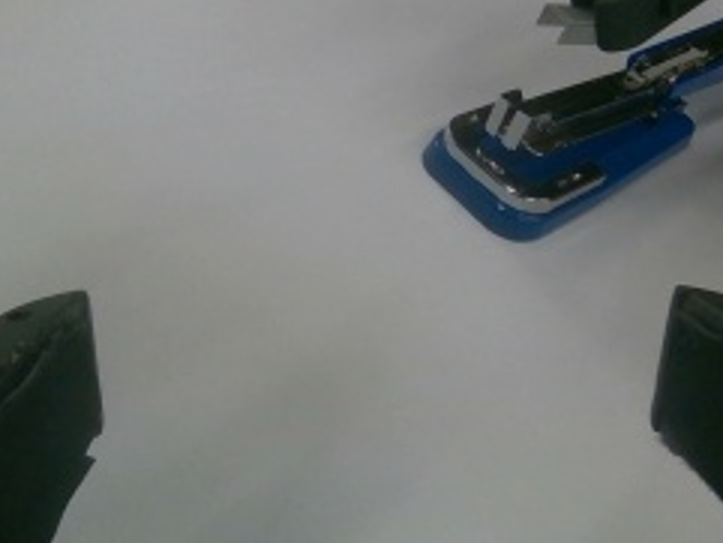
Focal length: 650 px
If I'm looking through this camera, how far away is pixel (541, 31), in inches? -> Its depth is about 14.3 in.
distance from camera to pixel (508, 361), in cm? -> It's roughly 20.9 cm from the lens.
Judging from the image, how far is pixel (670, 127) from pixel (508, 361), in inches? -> It's about 6.2 in.
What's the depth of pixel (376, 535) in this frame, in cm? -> 16.3 cm.
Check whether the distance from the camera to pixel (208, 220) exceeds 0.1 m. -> Yes
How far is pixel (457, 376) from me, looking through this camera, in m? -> I'd say 0.201 m.
